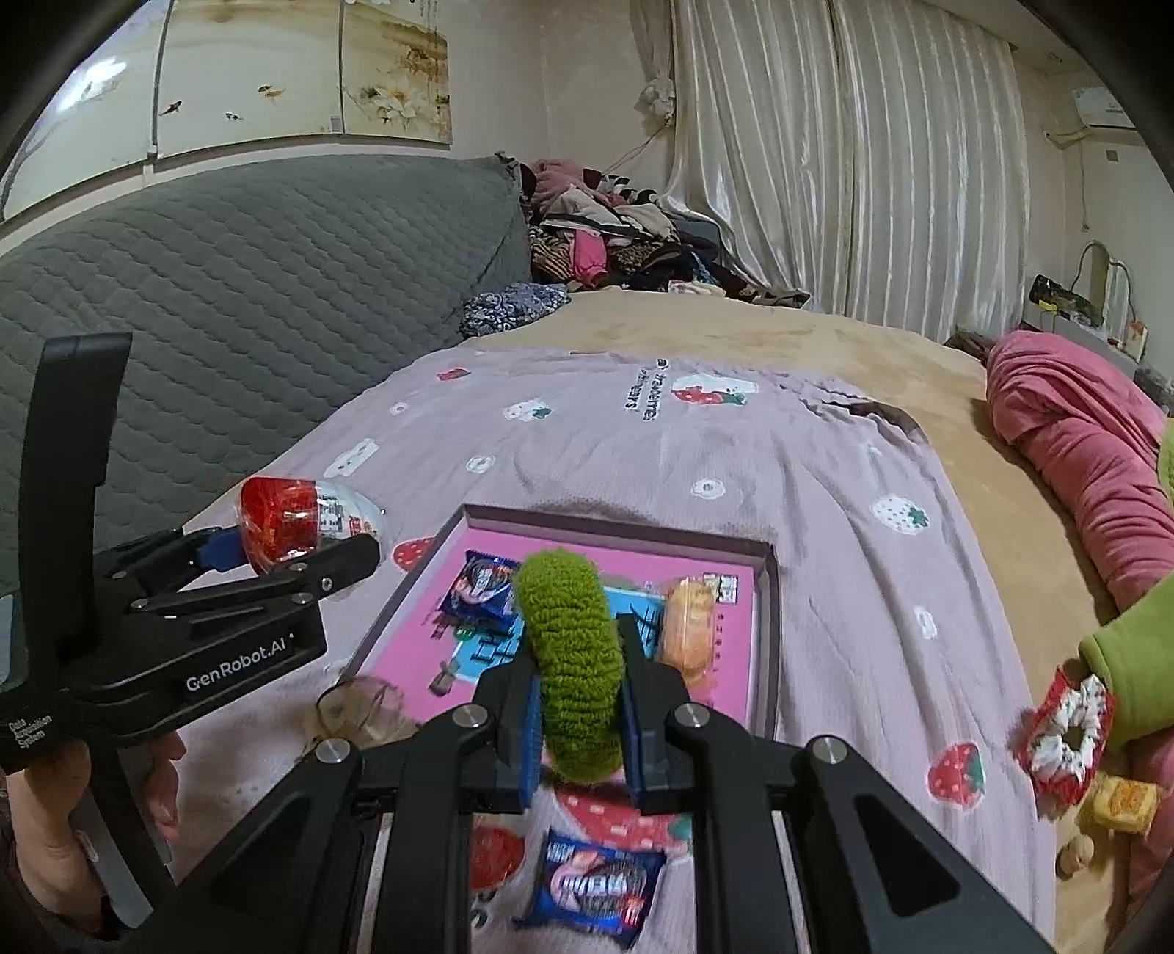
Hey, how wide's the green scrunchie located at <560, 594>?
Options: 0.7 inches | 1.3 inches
0.7 inches

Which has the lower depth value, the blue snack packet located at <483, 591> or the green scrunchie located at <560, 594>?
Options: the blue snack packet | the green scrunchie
the green scrunchie

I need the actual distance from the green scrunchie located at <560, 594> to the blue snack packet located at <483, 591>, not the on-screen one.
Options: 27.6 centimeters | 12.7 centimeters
27.6 centimeters

